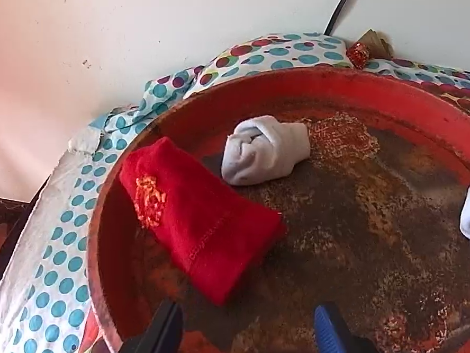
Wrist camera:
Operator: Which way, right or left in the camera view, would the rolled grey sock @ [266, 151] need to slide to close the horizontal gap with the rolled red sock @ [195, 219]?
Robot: Left.
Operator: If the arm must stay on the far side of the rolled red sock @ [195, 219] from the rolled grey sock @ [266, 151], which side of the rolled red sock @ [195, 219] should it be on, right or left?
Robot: Left.
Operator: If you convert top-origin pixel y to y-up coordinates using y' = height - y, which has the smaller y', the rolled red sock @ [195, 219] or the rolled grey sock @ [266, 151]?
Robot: The rolled red sock.
